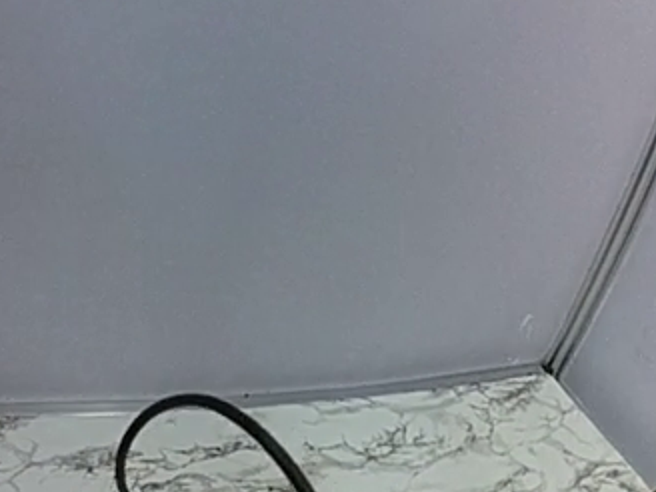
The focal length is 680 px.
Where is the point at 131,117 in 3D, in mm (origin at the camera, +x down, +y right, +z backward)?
(-122, -190, -623)

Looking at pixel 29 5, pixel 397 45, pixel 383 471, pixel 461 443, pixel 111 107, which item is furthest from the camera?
pixel 461 443

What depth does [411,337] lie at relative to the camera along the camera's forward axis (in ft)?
3.08

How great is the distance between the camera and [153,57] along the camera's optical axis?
598 millimetres

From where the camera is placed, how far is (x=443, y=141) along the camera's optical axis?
0.77 m

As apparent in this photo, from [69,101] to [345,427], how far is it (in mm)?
530

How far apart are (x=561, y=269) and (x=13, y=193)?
768 millimetres

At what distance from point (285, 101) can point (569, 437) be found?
649 millimetres

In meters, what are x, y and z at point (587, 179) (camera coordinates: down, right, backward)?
(-0.091, 0.366, -0.904)

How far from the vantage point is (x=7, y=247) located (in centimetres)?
64.6

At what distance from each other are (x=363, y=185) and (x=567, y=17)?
1.048ft

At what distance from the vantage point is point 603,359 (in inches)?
40.91

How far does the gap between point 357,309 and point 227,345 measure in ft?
0.57

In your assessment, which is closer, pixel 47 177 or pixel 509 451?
pixel 47 177

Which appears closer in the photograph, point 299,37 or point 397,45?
point 299,37

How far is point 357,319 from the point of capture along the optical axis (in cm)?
87.8

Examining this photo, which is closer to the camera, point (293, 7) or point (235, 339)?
point (293, 7)

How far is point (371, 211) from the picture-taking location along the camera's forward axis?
31.10 inches

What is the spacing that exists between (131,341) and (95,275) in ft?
0.34

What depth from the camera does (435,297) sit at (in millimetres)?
914

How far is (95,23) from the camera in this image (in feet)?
1.84

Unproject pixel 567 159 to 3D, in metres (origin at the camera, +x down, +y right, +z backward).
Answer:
(-0.115, 0.323, -0.867)

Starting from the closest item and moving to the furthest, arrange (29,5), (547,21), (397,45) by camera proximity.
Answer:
(29,5)
(397,45)
(547,21)
